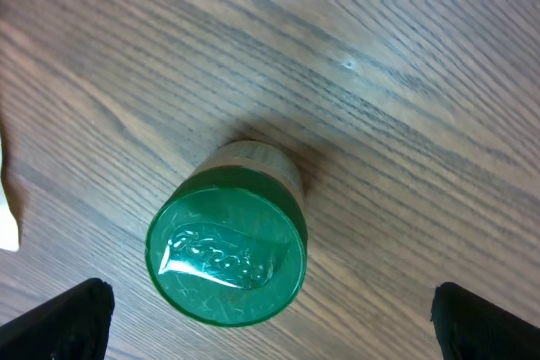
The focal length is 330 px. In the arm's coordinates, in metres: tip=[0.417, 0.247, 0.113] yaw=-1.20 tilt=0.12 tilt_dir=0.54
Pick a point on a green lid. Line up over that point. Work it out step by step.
Green lid: pixel (227, 234)
Spot straight below the gripper: (280, 247)
Gap right in the image ~ -0.019 m
Gap up in the image ~ 0.005 m
Image right, in the arm's axes = (cos(yaw), sin(yaw)) = (cos(-1.20), sin(-1.20)) = (0.362, -0.932)
Image up, in the arm's axes = (-sin(yaw), cos(yaw)) = (0.932, 0.362)
Move = gap right * image right + gap up * image up = -0.019 * (0.362, -0.932) + 0.005 * (0.932, 0.362) = (-0.002, 0.020) m
Target = tip + move = (0.417, 0.247) + (-0.002, 0.020) = (0.415, 0.267) m
Distance to move = sqrt((-0.002)**2 + 0.020**2) = 0.02010 m
Lined up already (within 0.02 m)? 0.02010 >= 0.02, so no
